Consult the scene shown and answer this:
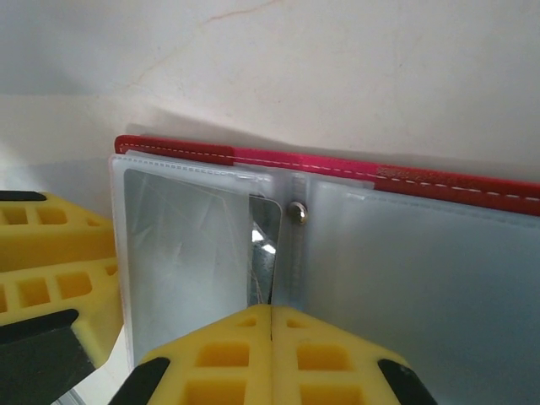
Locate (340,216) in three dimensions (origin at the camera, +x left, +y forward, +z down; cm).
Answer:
(-1.9, 8.6, 0.4)

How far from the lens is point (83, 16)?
130mm

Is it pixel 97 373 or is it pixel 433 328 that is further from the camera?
pixel 97 373

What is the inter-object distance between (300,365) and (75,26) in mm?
152

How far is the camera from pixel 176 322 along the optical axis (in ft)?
0.387

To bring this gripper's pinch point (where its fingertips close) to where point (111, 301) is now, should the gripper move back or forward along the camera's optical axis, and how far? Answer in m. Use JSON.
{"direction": "forward", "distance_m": 0.023}

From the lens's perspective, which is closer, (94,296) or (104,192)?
(94,296)

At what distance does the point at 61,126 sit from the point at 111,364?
13.3 cm

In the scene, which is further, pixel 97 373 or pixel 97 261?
pixel 97 373

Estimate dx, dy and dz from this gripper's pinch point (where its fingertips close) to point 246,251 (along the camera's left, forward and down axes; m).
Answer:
(0.007, 0.000, -0.020)

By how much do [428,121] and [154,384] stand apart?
0.074 metres

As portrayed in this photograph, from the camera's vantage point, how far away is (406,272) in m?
0.080

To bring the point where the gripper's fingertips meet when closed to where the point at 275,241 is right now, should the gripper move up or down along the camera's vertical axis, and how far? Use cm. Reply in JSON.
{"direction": "up", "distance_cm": 2.3}

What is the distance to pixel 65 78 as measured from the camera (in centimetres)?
14.8

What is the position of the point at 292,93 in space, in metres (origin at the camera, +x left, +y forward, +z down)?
(-0.006, 0.088, -0.029)

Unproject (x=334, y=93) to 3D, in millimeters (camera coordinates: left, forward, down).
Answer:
(-16, 81, -27)

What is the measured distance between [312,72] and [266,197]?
34mm

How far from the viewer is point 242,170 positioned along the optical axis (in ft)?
0.299

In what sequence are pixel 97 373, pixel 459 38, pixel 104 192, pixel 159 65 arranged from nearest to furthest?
pixel 459 38 → pixel 159 65 → pixel 104 192 → pixel 97 373

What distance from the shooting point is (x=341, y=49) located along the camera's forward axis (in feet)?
0.256

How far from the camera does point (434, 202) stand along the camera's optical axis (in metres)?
0.073

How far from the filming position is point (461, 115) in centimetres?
6.7

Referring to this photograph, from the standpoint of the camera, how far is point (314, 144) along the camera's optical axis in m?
0.087

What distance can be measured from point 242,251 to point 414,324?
0.158 feet

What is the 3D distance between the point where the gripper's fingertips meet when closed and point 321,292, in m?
0.016

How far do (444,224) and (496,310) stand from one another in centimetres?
2.1

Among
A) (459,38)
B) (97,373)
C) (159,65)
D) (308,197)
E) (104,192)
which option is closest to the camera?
(459,38)
